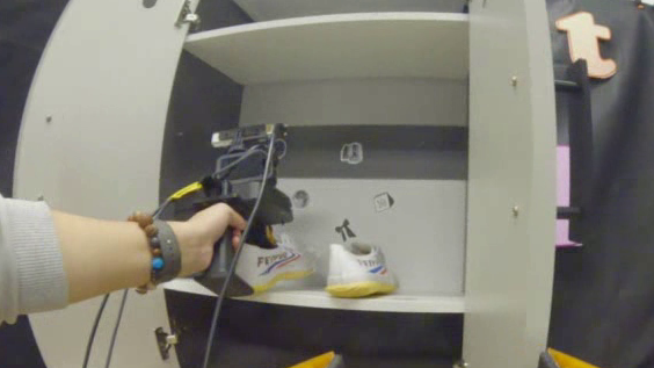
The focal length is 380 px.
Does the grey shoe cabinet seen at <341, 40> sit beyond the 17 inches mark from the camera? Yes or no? yes
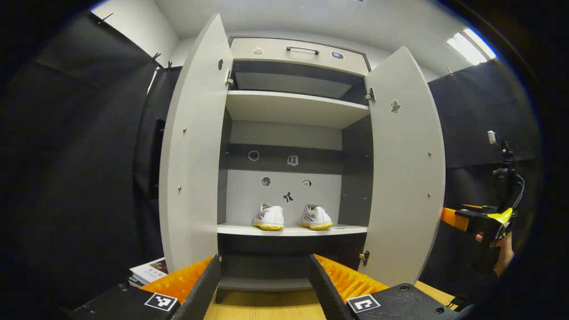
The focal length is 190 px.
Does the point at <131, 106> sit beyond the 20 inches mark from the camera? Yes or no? yes
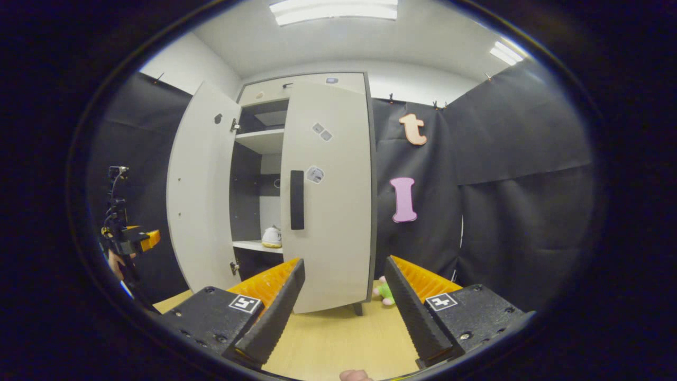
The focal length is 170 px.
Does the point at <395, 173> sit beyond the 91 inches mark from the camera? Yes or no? no
